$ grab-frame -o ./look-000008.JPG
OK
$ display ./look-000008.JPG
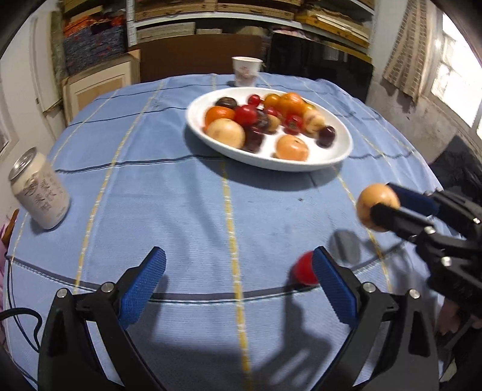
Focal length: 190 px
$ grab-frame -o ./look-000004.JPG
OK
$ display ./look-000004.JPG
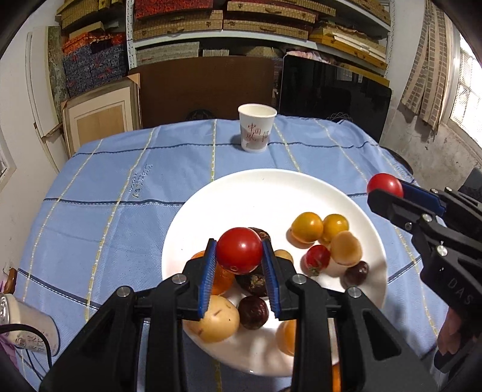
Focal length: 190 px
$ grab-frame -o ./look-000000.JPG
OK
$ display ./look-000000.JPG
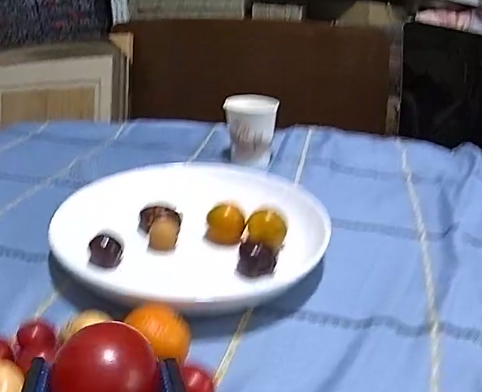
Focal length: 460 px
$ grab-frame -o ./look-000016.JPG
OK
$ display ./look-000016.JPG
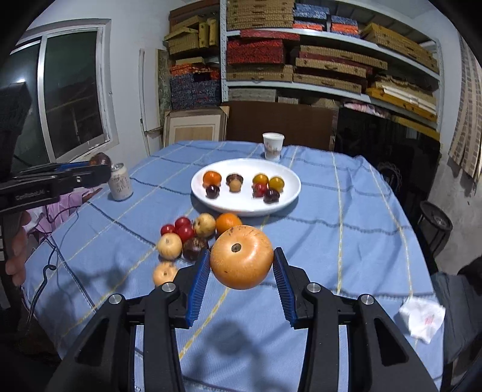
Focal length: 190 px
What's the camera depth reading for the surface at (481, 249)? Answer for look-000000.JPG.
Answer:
The depth is 18 inches.
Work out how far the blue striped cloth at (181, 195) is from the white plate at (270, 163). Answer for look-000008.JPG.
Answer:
I'd say 4 inches.
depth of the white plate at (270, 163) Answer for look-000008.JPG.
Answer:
Estimated at 7 inches.
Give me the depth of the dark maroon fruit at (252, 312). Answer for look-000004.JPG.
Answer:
I'd say 5 inches.
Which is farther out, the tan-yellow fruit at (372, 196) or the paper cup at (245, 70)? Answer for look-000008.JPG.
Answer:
The paper cup.
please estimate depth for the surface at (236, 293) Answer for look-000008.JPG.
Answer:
I'd estimate 5 inches.
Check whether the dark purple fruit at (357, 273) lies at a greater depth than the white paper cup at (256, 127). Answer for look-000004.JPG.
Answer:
no
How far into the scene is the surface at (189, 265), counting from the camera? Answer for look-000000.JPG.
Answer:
That's 16 inches.
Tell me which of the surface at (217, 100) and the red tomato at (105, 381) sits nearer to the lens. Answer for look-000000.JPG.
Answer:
The red tomato at (105, 381) is the nearer one.
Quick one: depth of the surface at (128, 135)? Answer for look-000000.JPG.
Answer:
29 inches from the camera.
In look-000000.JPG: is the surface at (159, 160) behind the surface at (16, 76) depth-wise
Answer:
no
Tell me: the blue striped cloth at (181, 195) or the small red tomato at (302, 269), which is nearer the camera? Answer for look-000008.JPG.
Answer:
Should be the small red tomato.
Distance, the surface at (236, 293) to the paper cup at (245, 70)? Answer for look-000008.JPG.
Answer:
Just about 18 inches.
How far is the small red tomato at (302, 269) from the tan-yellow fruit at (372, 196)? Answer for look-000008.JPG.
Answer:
Around 3 inches, point to point.
